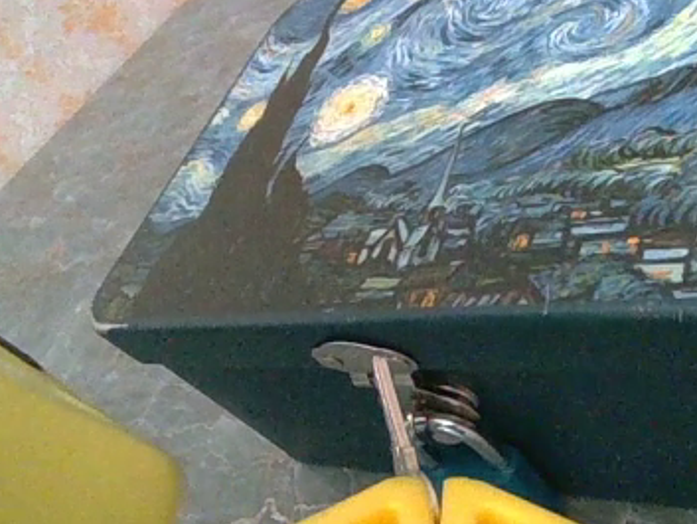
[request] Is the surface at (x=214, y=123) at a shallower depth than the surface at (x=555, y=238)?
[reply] No.
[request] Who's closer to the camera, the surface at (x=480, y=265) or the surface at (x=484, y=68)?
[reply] The surface at (x=480, y=265).
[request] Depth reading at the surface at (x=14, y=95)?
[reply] 25.6 inches.
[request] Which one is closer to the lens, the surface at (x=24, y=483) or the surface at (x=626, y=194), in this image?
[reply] The surface at (x=24, y=483).
